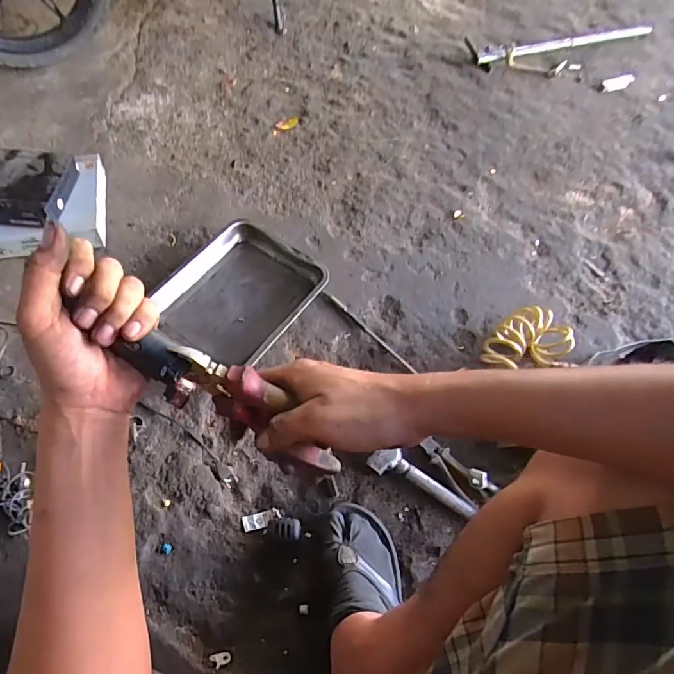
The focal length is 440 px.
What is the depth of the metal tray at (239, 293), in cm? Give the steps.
Edge pixels: (279, 241), (186, 345)
Real span ≈ 29.7 cm
Span in the image = √((279 - 186)² + (345 - 241)²) = 140 px
Distance = focal length · real span / span in the image = 440 · 29.7 / 140 = 93.3 cm
